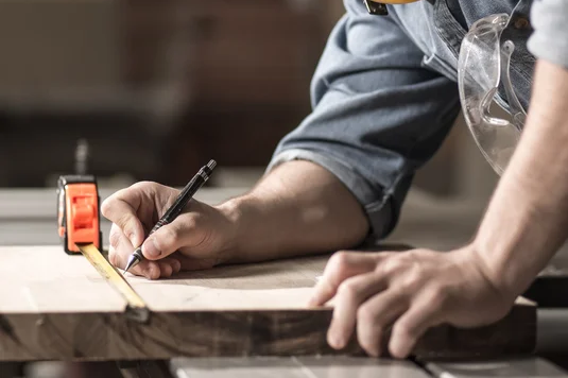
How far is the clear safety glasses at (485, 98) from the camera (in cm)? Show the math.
Endpoints: (479, 19), (501, 176)
Physical size ≈ 14.7 cm
Size in pixels = sqrt((501 - 479)^2 + (176 - 19)^2) = 159 px
Focal length ≈ 2220 px
Depth = focal length * physical size / size in pixels = 2220 * 14.7 / 159 = 205.2 cm
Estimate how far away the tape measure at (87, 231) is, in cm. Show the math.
Endpoints: (78, 140), (145, 322)
Physical size ≈ 18.0 cm
Size in pixels = sqrt((145 - 78)^2 + (322 - 140)^2) = 194 px
Depth = focal length * physical size / size in pixels = 2220 * 18.0 / 194 = 206.0 cm
